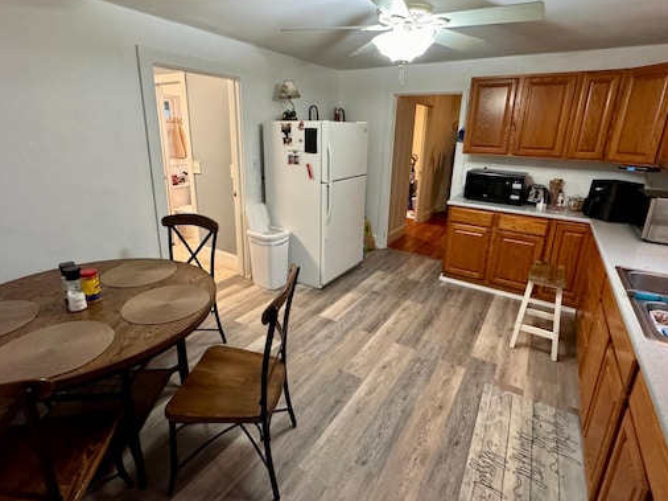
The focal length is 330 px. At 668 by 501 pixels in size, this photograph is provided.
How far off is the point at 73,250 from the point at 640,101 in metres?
4.34

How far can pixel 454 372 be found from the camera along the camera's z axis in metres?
2.37

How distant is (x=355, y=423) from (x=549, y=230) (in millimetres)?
2353

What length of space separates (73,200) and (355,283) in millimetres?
2531

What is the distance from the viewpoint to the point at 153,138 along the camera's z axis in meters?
2.48

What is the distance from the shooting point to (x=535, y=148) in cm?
308

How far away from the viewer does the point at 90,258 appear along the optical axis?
2.33 meters

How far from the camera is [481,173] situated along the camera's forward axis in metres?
3.38

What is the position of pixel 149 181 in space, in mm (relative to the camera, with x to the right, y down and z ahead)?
(-1416, -539, 2545)

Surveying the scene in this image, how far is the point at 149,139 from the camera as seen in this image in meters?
2.46

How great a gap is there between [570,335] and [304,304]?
2.29m

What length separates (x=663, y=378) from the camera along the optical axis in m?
1.01

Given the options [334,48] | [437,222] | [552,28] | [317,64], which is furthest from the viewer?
[437,222]

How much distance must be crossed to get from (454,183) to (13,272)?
3.90 metres

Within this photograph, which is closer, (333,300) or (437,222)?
(333,300)

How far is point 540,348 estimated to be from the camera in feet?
8.68

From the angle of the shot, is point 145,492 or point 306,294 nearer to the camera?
point 145,492

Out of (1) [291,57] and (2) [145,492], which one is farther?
(1) [291,57]

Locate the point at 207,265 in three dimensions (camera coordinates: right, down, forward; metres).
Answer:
(-1.45, 0.15, 3.89)

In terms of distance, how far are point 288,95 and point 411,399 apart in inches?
116

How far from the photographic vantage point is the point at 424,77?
12.1 ft

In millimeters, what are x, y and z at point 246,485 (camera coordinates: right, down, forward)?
(-405, 1073, 1634)

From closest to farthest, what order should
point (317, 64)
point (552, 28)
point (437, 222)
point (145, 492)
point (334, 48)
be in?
point (145, 492)
point (552, 28)
point (334, 48)
point (317, 64)
point (437, 222)
